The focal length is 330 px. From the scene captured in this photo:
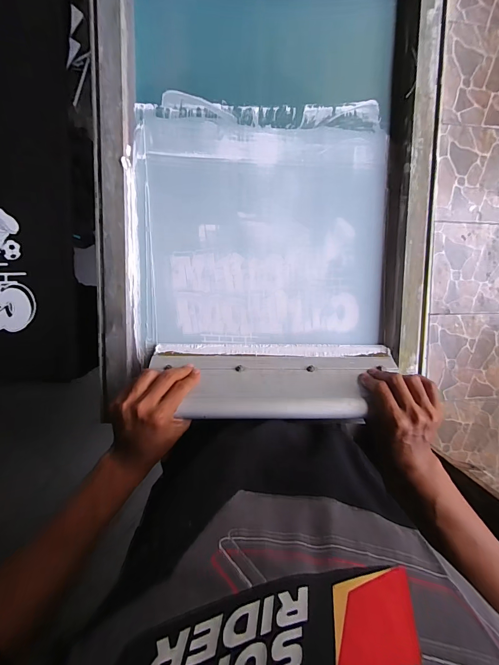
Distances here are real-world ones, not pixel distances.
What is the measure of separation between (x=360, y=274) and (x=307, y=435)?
26.1 centimetres

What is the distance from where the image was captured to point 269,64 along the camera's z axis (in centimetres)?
47.9

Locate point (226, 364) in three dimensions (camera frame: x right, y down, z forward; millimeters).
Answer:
(-33, 45, 458)

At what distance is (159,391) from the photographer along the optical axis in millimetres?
388

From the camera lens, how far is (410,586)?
0.710 feet

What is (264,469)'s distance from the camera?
0.328 meters

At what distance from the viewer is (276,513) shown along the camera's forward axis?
264 millimetres

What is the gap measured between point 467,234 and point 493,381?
749 mm

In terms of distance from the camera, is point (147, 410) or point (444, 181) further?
point (444, 181)

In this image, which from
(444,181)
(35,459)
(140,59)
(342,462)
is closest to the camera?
(342,462)

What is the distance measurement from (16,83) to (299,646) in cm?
67.8

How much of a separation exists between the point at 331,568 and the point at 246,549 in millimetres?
57

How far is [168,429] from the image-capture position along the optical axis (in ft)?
1.253

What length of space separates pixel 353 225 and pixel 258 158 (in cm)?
17.3

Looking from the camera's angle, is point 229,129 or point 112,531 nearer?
point 112,531

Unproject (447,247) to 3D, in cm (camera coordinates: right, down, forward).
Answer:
(92.3, -39.5, 153.9)

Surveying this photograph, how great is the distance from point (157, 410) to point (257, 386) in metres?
0.131

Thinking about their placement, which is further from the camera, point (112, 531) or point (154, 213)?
point (154, 213)

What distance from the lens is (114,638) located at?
0.621 feet

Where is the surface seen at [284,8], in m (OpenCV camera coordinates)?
(0.050, -0.458, 0.467)

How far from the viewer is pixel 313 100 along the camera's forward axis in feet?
1.583

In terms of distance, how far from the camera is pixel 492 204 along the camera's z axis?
1580 millimetres

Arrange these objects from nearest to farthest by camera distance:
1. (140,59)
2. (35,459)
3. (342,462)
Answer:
1. (342,462)
2. (140,59)
3. (35,459)
